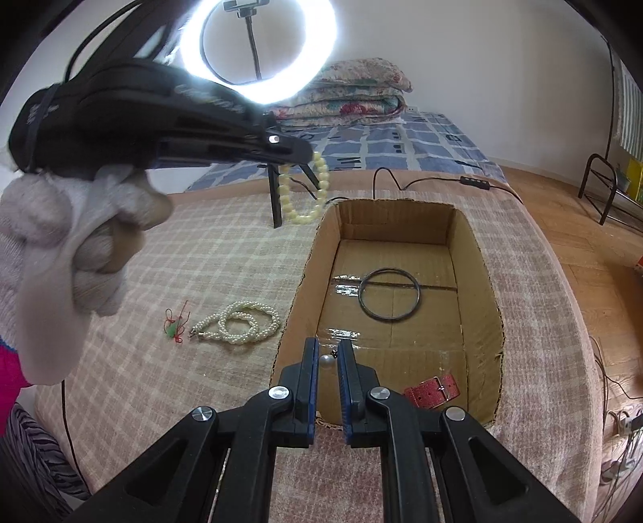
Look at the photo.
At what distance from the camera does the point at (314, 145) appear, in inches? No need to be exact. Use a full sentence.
The estimated depth of the point at (314, 145) from the camera is 31 inches.

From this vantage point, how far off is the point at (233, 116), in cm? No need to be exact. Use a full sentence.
The range from the camera to the point at (233, 116) is 9 centimeters.

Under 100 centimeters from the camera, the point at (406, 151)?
yes

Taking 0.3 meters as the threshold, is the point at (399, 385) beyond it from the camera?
no

